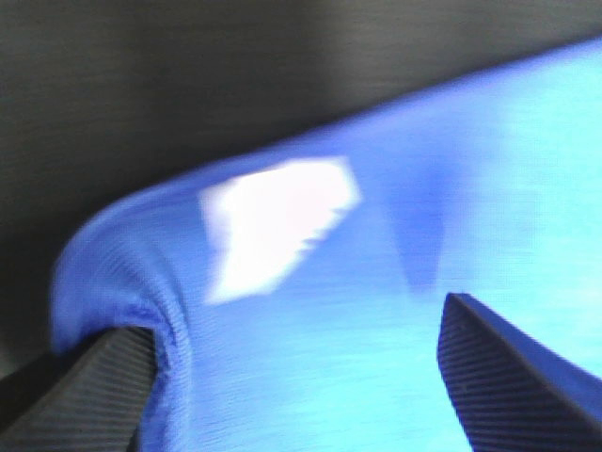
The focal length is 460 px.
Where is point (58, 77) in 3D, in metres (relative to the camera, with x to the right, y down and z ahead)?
(-0.054, -0.028, 0.104)

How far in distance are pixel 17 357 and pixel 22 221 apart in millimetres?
37

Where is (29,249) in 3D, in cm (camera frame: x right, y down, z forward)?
(-6.6, 1.1, 11.4)

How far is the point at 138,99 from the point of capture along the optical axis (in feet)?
0.361

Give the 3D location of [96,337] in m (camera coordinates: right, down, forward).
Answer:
(-0.040, 0.026, 0.092)

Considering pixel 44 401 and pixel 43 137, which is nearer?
pixel 44 401

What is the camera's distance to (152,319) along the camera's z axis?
4.47 inches

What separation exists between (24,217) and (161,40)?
0.053 m

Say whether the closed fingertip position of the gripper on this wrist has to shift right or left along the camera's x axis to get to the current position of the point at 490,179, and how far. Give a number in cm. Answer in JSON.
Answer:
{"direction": "right", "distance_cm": 5.8}

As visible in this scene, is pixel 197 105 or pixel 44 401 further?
pixel 197 105

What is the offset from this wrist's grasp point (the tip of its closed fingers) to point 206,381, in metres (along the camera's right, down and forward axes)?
(-0.026, 0.018, 0.010)

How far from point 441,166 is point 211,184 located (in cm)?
6.7

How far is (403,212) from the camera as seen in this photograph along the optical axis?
0.448ft

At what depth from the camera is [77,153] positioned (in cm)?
11.0

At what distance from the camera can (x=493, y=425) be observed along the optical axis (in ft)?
0.308

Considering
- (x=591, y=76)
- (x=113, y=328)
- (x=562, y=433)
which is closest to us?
(x=562, y=433)

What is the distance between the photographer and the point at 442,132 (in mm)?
134

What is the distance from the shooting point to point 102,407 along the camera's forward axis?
89 millimetres

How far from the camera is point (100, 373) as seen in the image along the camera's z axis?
8.7cm

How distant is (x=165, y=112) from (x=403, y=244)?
0.252 ft

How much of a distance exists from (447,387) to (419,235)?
0.142 ft

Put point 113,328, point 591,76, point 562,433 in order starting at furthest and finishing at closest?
point 591,76
point 113,328
point 562,433

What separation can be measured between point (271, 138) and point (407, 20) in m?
0.047

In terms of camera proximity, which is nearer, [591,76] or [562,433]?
[562,433]

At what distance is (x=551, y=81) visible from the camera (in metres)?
0.138

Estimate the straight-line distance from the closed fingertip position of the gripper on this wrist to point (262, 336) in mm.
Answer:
18
